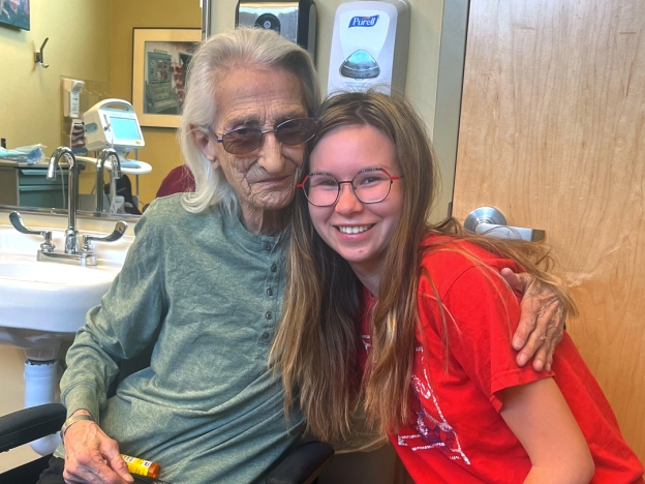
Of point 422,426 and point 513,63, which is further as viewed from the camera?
point 513,63

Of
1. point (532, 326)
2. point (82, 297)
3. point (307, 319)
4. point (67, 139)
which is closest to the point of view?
point (532, 326)

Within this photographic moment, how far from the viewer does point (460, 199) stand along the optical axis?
1.35m

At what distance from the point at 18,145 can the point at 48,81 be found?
220 mm

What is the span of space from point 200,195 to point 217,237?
98 mm

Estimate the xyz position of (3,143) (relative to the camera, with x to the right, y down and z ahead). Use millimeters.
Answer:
(-976, -302, 1895)

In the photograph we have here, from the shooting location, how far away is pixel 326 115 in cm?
107

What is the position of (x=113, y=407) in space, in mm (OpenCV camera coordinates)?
(-431, 342, 1285)

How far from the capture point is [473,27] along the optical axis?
4.25 feet

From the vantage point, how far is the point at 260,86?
1.13m

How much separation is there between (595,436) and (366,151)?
1.79 feet

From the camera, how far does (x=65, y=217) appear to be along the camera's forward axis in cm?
191

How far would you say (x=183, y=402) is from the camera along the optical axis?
1235mm

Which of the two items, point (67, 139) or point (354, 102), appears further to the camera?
point (67, 139)

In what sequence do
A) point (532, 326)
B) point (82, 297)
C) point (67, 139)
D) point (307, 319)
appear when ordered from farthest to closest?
point (67, 139), point (82, 297), point (307, 319), point (532, 326)

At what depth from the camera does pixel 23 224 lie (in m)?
1.83

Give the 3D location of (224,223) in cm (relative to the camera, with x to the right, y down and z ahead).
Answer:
(-20, -4, 126)

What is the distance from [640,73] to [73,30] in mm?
1494

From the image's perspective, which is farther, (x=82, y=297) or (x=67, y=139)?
(x=67, y=139)

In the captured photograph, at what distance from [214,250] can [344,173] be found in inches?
14.2

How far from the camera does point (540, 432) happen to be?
2.88 ft

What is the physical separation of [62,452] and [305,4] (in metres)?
1.17

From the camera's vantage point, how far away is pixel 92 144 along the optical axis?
1.84 m
